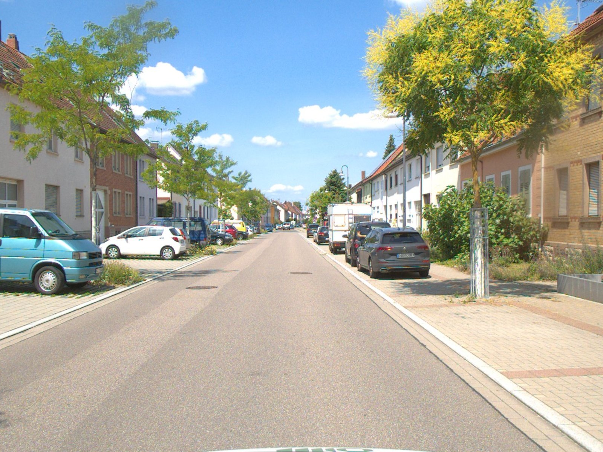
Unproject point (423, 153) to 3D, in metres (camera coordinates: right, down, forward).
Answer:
(2.70, -1.54, 13.57)

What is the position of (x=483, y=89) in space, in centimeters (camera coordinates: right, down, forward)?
(403, -289, 1352)

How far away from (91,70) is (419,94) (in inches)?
317

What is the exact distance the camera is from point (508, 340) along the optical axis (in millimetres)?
8315

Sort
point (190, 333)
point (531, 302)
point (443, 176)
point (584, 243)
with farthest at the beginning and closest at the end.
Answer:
point (443, 176), point (584, 243), point (531, 302), point (190, 333)

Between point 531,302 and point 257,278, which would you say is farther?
point 257,278

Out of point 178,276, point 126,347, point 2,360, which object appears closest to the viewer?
point 2,360

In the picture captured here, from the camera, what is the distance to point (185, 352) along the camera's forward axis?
23.8 feet

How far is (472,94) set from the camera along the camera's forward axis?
11673 mm

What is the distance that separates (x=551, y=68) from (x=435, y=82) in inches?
78.1

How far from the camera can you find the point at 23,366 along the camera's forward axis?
6.63 metres

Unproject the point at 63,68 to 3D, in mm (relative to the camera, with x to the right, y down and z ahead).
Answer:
(-5809, -3665, 14749)

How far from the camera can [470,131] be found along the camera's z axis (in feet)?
38.6

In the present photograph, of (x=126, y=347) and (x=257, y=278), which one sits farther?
(x=257, y=278)

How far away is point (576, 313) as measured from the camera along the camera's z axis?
10.7 metres

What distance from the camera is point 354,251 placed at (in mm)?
23171

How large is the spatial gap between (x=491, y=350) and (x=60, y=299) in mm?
9084

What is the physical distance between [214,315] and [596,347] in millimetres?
6011

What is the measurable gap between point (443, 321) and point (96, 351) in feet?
18.1

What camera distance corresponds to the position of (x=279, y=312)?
11.1 m

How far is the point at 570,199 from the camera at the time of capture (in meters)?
19.5

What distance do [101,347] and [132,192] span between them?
40982 millimetres

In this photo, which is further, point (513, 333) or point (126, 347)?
point (513, 333)
